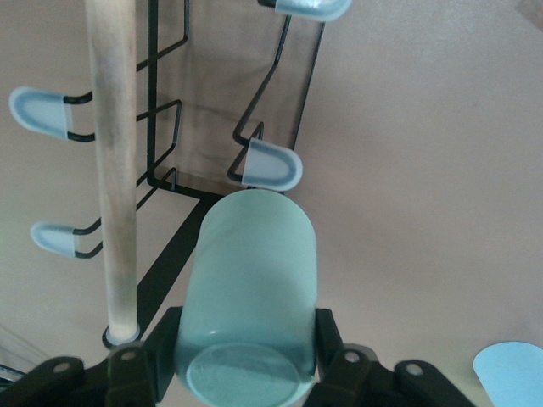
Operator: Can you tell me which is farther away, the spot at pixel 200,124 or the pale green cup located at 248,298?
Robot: The spot at pixel 200,124
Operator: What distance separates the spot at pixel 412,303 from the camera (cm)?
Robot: 35.6 centimeters
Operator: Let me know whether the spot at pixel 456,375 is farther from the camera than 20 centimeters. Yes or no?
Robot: Yes
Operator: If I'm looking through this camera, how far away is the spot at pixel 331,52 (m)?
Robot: 0.249 meters
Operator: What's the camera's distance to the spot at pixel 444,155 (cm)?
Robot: 27.4 centimeters
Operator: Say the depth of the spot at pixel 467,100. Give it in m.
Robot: 0.251 meters
